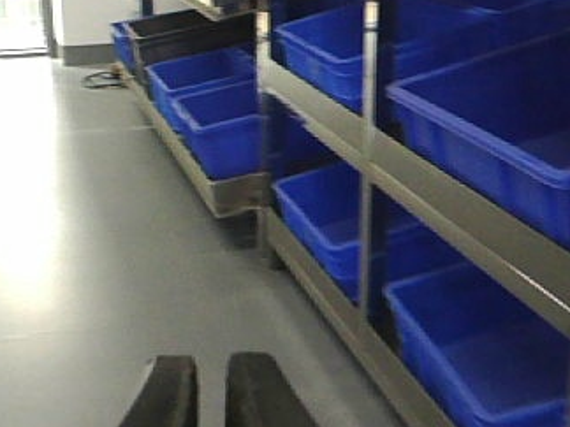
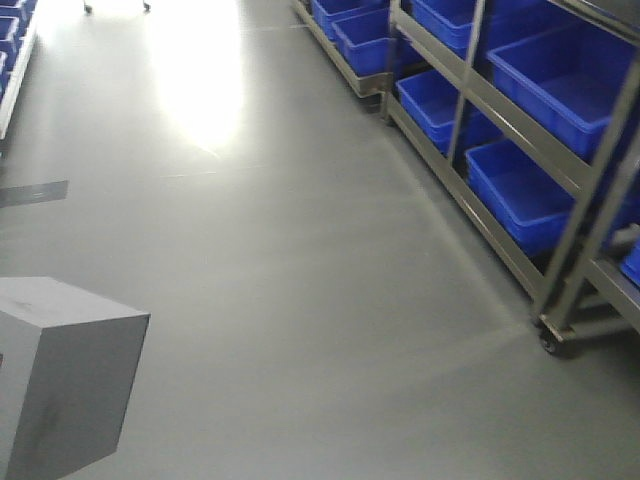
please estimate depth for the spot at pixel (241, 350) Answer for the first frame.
roughly 1.99 metres
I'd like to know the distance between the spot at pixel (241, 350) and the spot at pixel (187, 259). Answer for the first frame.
roughly 0.52 metres
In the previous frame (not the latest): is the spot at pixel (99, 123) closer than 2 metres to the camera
no
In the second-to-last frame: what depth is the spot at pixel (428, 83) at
roughly 1.46 metres
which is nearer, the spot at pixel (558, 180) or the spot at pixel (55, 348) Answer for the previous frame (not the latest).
the spot at pixel (558, 180)
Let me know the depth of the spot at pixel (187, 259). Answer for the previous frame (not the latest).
roughly 2.45 metres
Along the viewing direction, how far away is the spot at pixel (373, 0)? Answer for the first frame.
roughly 1.55 metres
